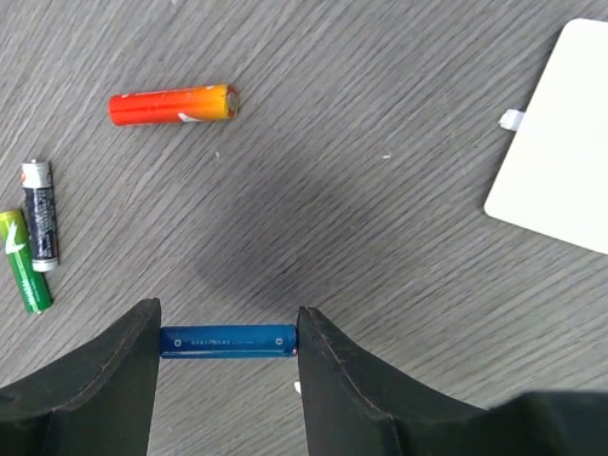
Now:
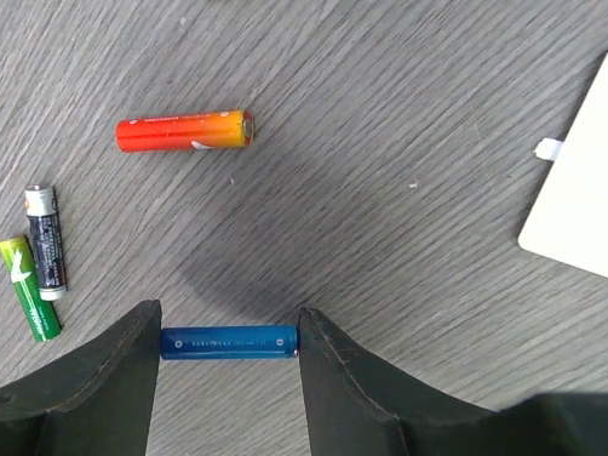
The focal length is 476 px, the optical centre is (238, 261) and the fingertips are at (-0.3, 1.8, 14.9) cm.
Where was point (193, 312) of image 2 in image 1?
[177, 284]
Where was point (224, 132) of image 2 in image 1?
[210, 105]
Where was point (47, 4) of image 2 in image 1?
out of view
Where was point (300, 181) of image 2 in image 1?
[281, 153]
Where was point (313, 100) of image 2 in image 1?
[293, 75]
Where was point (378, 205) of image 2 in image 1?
[354, 176]
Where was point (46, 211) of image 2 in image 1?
[41, 184]
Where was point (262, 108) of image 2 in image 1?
[246, 84]
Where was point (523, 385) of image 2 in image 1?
[491, 353]
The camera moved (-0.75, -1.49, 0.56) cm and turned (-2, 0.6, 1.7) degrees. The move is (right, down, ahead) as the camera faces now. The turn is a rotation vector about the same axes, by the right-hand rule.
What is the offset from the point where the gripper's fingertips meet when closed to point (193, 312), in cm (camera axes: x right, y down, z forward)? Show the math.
Same point in image 1: (177, 284)
Lens distortion: small
Corrected for the turn = (177, 284) rotated by (2, -0.6, -1.7) degrees = (172, 269)
Shift in y = 269 - 312 = -43 px
Pixels from centre = 269 - 261 = 8 px
Depth = (focal length * move down - pixels from centre * move ahead) / shift = (476 * (-1.49) - 8 * 0.56) / (-43) = (-709.24 - 4.48) / (-43) = -713.72 / (-43) = 16.6 cm
Right of the camera = (x - centre x) * depth / focal length = (193 - 238) * 16.6 / 476 = -1.6 cm
Down from the camera = (y - centre y) * depth / focal length = (312 - 261) * 16.6 / 476 = 1.8 cm
From the fingertips = (right, down, depth) - fingertips = (-1.6, 1.8, 16.6) - (-0.3, 1.8, 14.9) = (-1.3, 0.0, 1.7) cm
Between the fingers? maybe
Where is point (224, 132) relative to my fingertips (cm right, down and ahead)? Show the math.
Same point in image 1: (210, 105)
Lens distortion: small
Corrected for the turn = (210, 105) rotated by (2, -0.6, -1.7) degrees = (200, 87)
Shift in y = 87 - 132 = -45 px
Pixels from centre = 87 - 261 = -174 px
Depth = (focal length * move down - pixels from centre * move ahead) / shift = (476 * (-1.49) - (-174) * 0.56) / (-45) = (-709.24 - (-97.44)) / (-45) = -611.8 / (-45) = 13.6 cm
Right of the camera = (x - centre x) * depth / focal length = (224 - 238) * 13.6 / 476 = -0.4 cm
Down from the camera = (y - centre y) * depth / focal length = (132 - 261) * 13.6 / 476 = -3.7 cm
From the fingertips = (right, down, depth) - fingertips = (-0.4, -3.7, 13.6) - (-0.3, 1.8, 14.9) = (-0.1, -5.5, -1.3) cm
Between the fingers? no
